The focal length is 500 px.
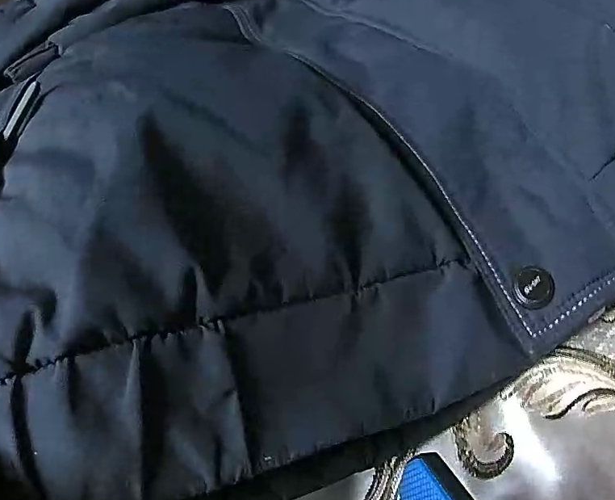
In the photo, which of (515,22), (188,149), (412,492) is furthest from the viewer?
(515,22)

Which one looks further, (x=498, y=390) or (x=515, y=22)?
(x=515, y=22)

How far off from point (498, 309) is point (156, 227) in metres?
0.10

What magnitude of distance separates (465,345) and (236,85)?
0.345 ft

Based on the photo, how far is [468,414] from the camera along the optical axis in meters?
0.15

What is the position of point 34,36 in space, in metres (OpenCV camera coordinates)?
(-0.179, -0.157, 0.284)

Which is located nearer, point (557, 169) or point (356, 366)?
point (356, 366)

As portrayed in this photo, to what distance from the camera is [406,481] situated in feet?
0.35

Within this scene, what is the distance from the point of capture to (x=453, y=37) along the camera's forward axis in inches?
8.19

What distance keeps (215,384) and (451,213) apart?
0.311 ft

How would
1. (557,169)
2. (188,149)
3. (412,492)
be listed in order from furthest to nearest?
(557,169)
(188,149)
(412,492)

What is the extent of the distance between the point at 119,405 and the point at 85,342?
1.5 centimetres

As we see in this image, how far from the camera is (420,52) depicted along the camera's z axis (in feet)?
0.69

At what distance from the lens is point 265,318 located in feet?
0.38

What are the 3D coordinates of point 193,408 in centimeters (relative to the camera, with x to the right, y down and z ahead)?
(-2.4, 3.3, 9.8)

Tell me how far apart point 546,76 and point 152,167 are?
6.26 inches

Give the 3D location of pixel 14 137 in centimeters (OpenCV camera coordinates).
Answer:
(-9.0, -3.9, 13.4)

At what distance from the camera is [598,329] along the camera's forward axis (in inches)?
5.98

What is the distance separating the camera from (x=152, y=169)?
118 millimetres

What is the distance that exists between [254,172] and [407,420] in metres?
0.08

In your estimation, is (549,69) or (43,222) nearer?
(43,222)

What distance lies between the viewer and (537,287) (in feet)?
0.48

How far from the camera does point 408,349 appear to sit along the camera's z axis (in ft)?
0.43
